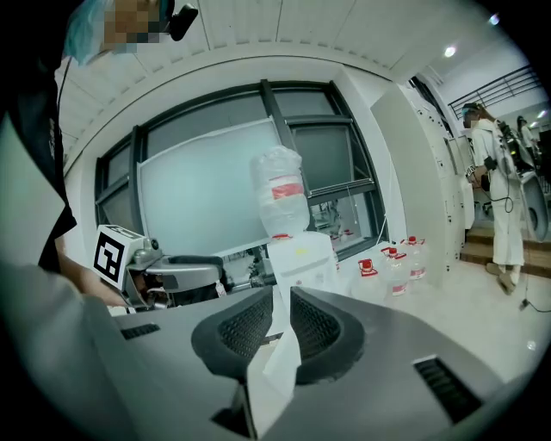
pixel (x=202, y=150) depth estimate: 119 cm.
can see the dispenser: Yes.
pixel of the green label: Not in this picture.
